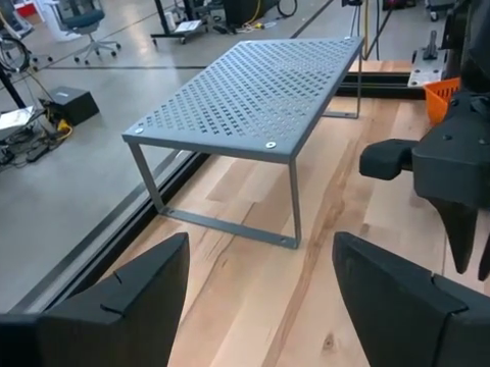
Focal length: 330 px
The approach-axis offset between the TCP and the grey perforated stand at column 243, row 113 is 29cm.
